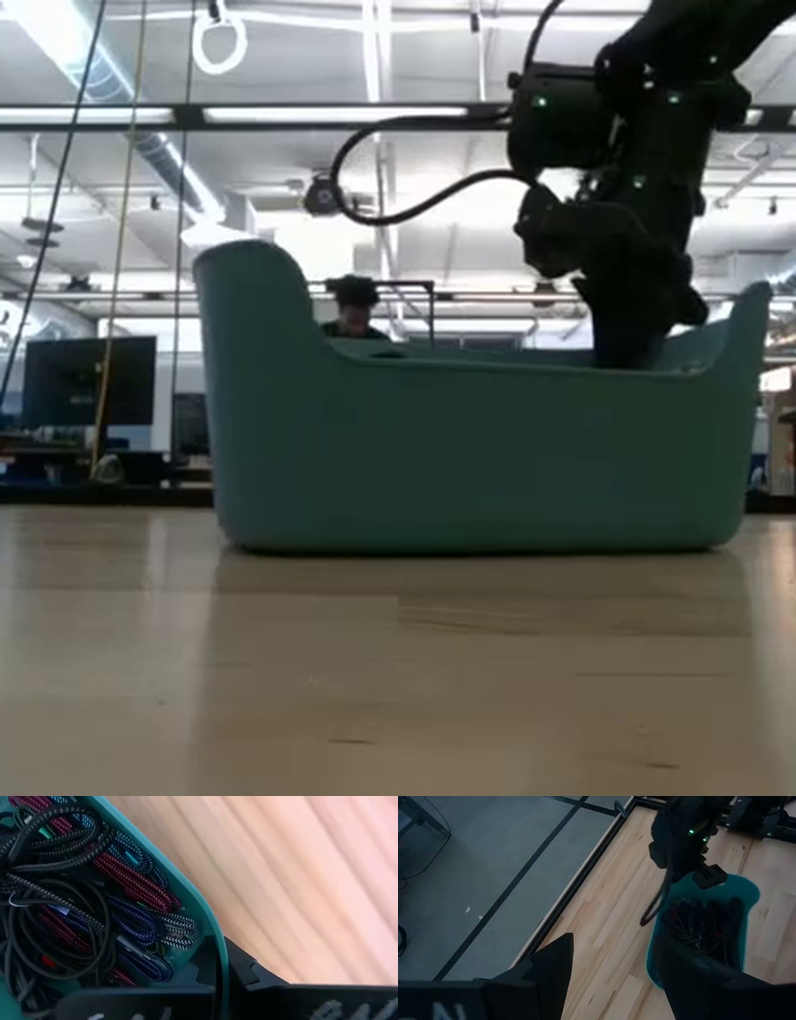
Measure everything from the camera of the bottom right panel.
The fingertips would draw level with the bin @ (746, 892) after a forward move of 29.4 cm.
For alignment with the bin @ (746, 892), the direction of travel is right.
